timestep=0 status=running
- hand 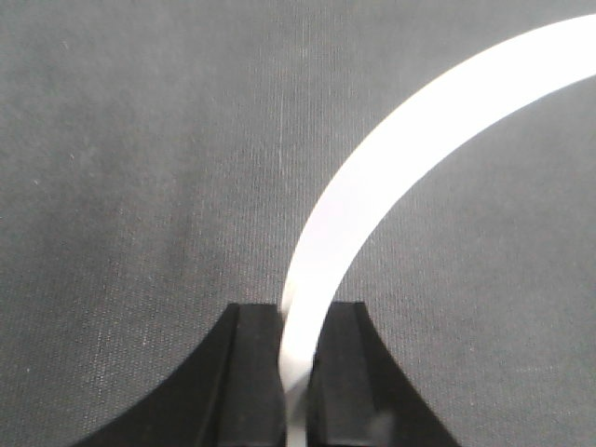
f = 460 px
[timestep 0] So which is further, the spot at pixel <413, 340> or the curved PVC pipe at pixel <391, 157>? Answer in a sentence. The spot at pixel <413, 340> is further.
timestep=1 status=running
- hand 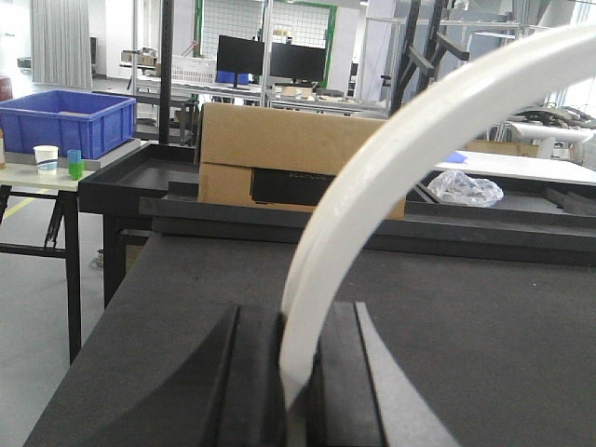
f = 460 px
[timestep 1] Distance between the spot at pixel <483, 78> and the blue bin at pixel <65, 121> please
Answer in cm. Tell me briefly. Looks like 156.3 cm.
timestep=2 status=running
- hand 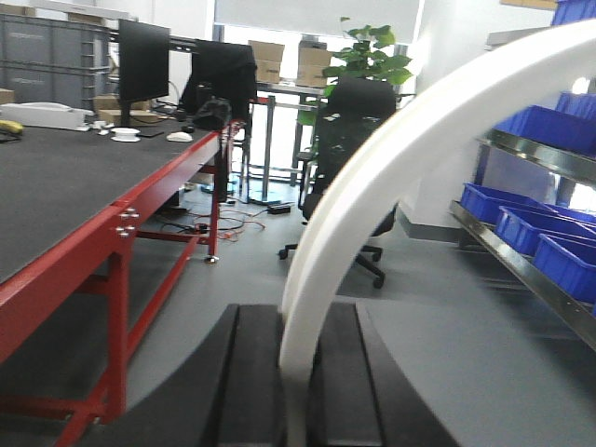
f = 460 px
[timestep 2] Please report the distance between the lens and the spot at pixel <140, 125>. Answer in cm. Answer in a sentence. The spot at pixel <140, 125> sits about 215.0 cm away.
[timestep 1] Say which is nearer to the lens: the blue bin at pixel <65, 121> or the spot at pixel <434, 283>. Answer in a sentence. The nearer one is the spot at pixel <434, 283>.
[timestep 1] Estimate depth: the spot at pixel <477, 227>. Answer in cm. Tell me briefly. 102.1 cm, roughly.
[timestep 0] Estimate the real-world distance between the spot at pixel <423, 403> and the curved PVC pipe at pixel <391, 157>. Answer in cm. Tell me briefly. About 4.1 cm apart.
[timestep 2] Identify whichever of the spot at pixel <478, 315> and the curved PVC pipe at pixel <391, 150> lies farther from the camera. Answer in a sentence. The spot at pixel <478, 315> is deeper.
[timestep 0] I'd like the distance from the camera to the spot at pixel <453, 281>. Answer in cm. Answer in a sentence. It's 29.2 cm away.
